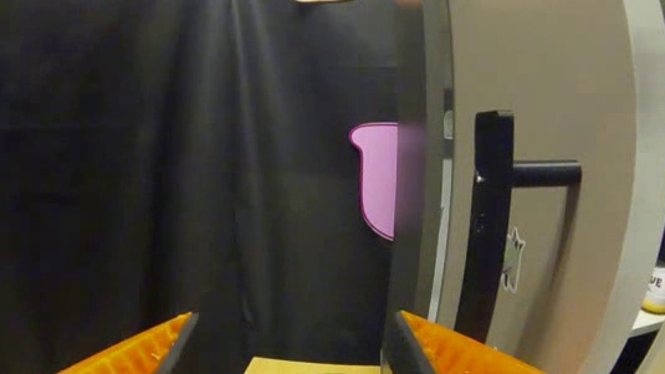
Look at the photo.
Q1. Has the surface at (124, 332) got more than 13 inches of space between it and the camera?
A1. Yep.

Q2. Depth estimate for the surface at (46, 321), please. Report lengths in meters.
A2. 0.391

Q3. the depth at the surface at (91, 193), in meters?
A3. 0.482

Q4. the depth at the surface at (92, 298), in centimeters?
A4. 49.0

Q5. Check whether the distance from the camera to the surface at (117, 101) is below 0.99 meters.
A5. Yep.

